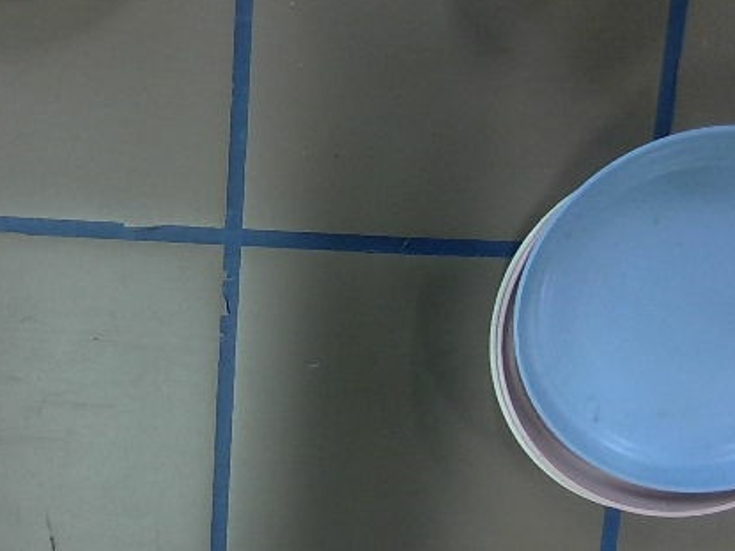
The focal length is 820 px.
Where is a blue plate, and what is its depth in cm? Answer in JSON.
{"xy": [672, 302], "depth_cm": 47.8}
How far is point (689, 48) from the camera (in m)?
0.463
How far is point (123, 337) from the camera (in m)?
0.489
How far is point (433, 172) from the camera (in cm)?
47.4
